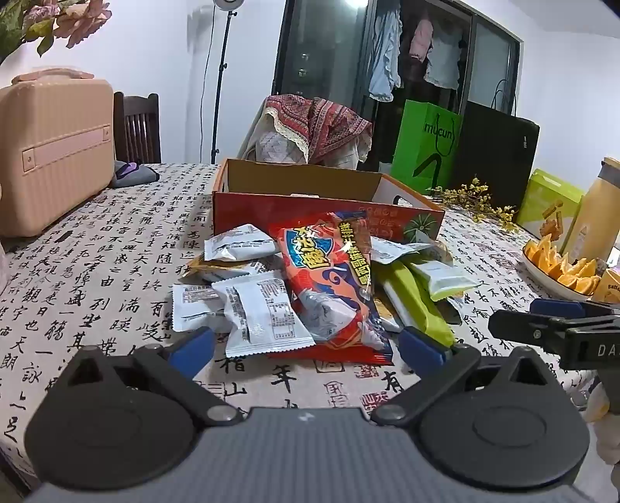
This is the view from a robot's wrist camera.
**Question:** Give me the signed offset of the white snack packet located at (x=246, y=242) from the camera along each of the axes x right, y down, z forward, in mm.
**Answer:** (-58, -15, 273)

